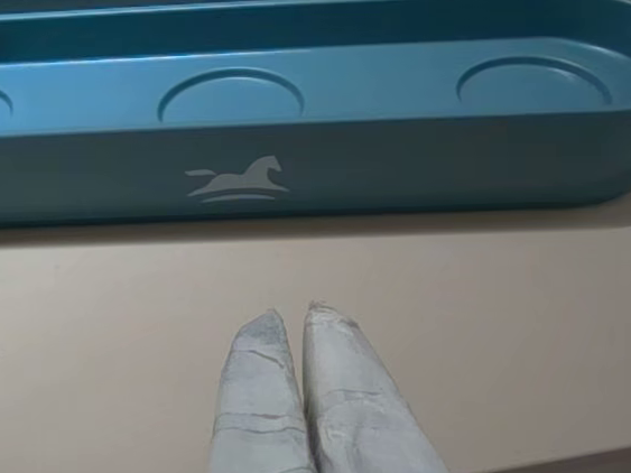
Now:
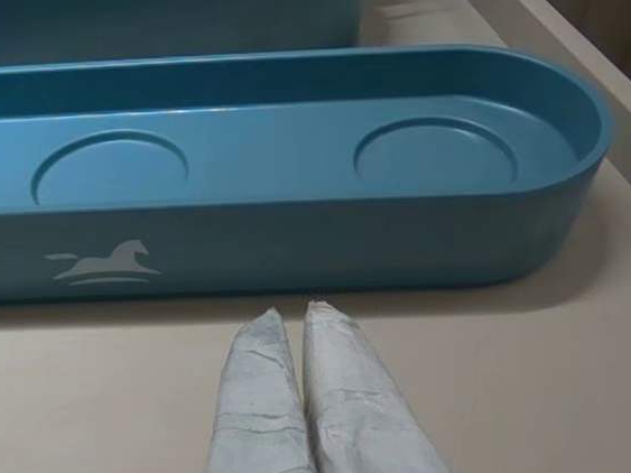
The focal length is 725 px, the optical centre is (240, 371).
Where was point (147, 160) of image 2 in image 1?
[261, 94]
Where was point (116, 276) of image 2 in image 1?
[247, 193]
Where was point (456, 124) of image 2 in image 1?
[550, 63]
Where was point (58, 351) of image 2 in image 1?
[192, 262]
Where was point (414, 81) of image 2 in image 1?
[507, 23]
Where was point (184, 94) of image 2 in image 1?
[291, 35]
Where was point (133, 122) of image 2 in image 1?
[244, 61]
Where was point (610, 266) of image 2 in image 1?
out of view
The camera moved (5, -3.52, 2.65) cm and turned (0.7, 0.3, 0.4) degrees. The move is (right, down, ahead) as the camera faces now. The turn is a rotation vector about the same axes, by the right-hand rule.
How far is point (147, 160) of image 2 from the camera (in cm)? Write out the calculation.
Same point in image 1: (261, 94)
Lens distortion: small
Without the rotation = (261, 94) rotated by (-0.7, -0.3, -0.4) degrees = (255, 104)
Shift in x = 255 - 147 = 108 px
Pixels from centre = 255 - 240 = 15 px
Depth = (focal length * move right - pixels from centre * move ahead) / shift = (725 * 5 - 15 * 2.65) / 108 = (3625 - 39.75) / 108 = 3585.25 / 108 = 33.2 cm
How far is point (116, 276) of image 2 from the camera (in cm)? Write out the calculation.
Same point in image 1: (247, 193)
Lens distortion: small
Without the rotation = (247, 193) rotated by (-0.7, -0.3, -0.4) degrees = (242, 202)
Shift in x = 242 - 116 = 126 px
Pixels from centre = 242 - 240 = 2 px
Depth = (focal length * move right - pixels from centre * move ahead) / shift = (725 * 5 - 2 * 2.65) / 126 = (3625 - 5.3) / 126 = 3619.7 / 126 = 28.7 cm
